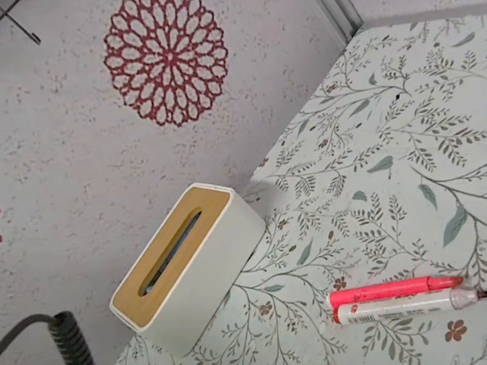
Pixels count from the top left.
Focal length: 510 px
- What is the real-world size of the wood-topped box near (x=191, y=260) at its longest?
- approx. 17.4 cm
- Give me the depth of the pale-barrelled pen near (x=403, y=310).
- approx. 39.1 cm
- For this image, determine the depth of the wood-topped box near (x=191, y=260).
- approx. 54.5 cm
- I want to know how far the wood-topped box near (x=191, y=260) is from the pale-barrelled pen near (x=403, y=310).
- approx. 24.9 cm
